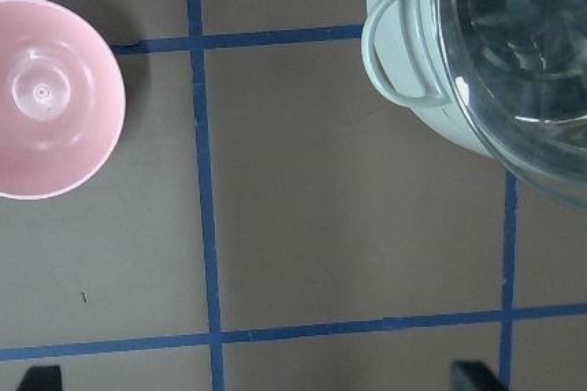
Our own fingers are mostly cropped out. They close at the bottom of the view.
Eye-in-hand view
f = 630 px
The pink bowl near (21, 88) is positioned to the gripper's left.
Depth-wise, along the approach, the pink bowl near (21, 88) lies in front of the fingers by 31.1 cm.
